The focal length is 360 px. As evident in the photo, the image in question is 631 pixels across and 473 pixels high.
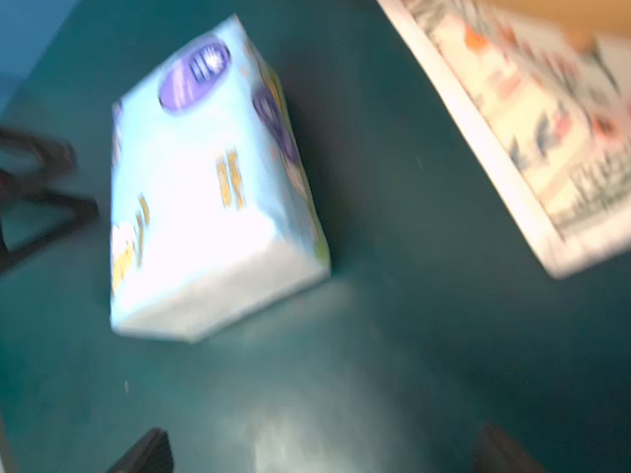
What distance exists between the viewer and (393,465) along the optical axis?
145mm

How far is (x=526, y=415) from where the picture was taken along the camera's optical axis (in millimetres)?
133

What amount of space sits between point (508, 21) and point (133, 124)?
0.603 ft

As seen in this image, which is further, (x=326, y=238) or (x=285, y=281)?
(x=326, y=238)

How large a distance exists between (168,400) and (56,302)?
15.0 centimetres

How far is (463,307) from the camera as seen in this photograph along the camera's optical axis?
0.512ft

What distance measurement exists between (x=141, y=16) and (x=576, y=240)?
17.14 inches

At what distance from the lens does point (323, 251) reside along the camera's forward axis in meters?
0.179

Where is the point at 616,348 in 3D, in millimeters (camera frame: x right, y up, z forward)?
(109, -38, 130)

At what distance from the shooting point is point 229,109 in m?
0.172

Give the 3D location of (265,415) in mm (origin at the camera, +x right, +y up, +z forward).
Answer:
(-25, -83, 175)

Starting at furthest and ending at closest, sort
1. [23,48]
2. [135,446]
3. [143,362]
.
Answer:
1. [23,48]
2. [143,362]
3. [135,446]

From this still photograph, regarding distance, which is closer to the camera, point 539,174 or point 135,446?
point 135,446

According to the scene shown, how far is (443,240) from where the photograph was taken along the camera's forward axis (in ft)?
0.558

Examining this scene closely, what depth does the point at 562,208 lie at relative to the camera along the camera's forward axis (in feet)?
0.490

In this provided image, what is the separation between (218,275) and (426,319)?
92 mm

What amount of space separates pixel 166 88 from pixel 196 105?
30 mm

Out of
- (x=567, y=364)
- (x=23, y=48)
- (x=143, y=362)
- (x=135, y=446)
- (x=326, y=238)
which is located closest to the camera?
(x=135, y=446)

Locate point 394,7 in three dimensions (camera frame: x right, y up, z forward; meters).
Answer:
(0.049, 0.133, 0.234)

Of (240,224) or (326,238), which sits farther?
(326,238)

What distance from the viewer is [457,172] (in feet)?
0.588

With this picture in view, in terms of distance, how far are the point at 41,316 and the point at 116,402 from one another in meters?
0.120

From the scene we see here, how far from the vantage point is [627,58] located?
10.3 cm
